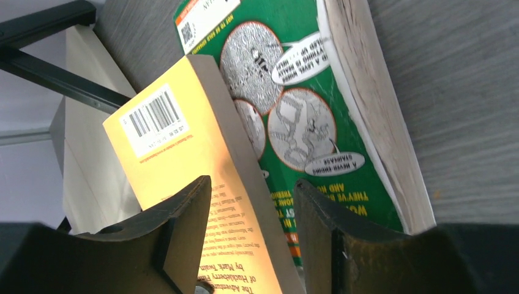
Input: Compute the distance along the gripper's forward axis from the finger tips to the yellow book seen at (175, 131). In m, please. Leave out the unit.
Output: 0.035
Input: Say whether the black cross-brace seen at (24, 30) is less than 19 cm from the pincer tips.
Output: Nope.
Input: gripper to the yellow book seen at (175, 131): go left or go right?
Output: left
